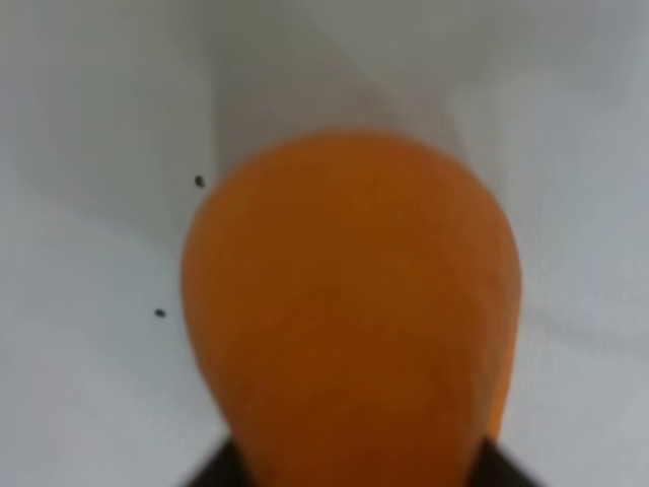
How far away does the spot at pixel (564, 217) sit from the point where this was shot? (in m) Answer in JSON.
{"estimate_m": 0.128}
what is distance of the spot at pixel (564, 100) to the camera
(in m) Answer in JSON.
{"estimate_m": 0.119}
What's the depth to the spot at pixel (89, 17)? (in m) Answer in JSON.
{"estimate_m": 0.115}
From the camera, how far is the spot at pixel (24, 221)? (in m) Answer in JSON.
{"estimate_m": 0.132}
